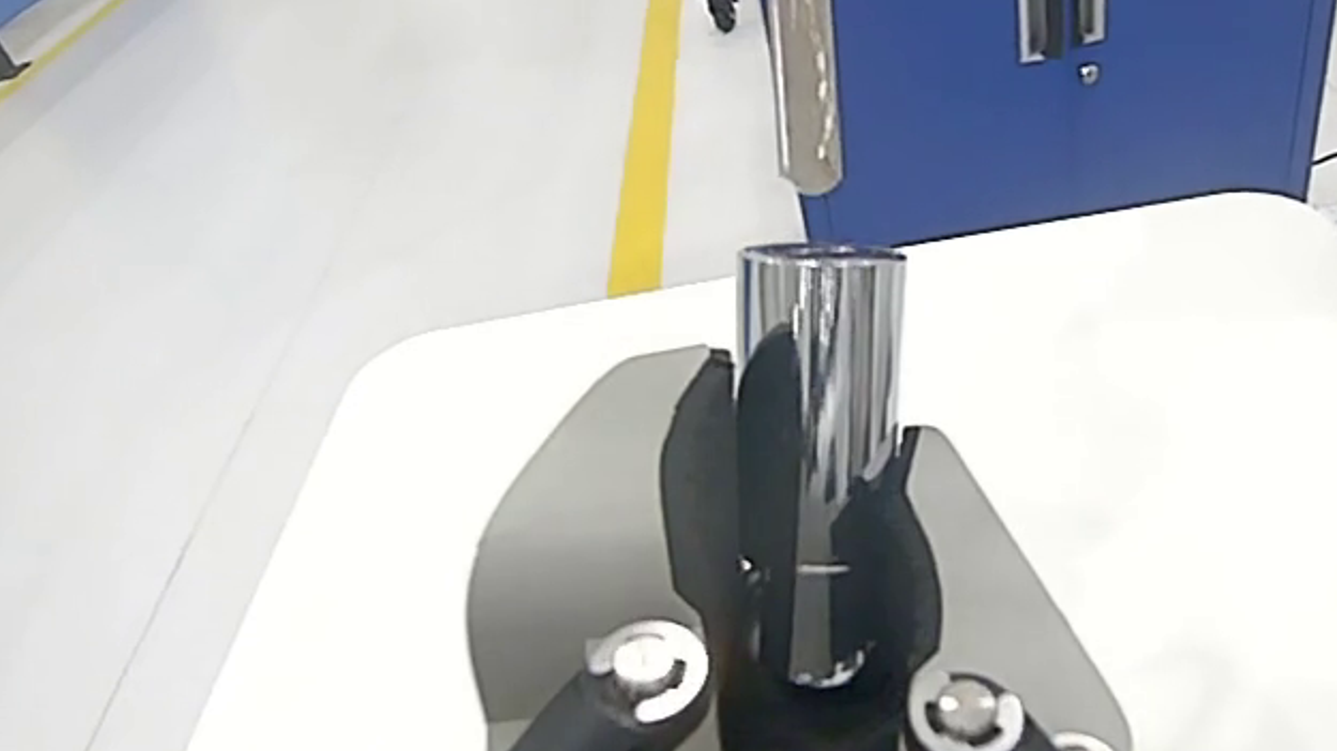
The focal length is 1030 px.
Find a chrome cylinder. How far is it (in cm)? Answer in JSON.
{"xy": [820, 315], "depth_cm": 11.8}
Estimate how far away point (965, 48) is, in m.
1.107
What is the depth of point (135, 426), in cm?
177.4
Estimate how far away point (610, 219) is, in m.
2.004
